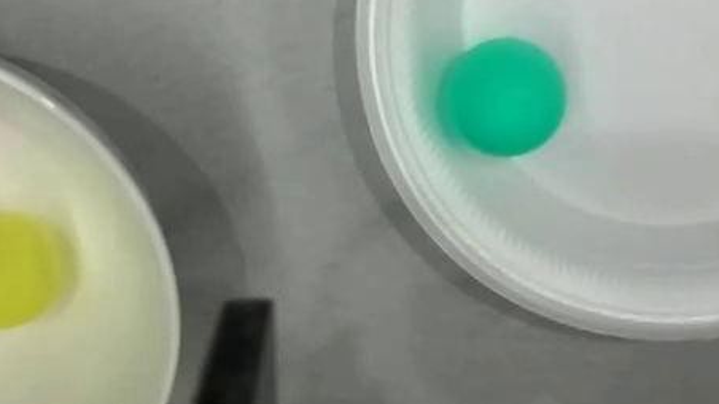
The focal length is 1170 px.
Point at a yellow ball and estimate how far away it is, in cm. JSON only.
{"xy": [3, 268], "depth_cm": 38.9}
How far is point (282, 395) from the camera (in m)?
0.45
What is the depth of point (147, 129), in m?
0.42
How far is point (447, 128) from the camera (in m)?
0.40
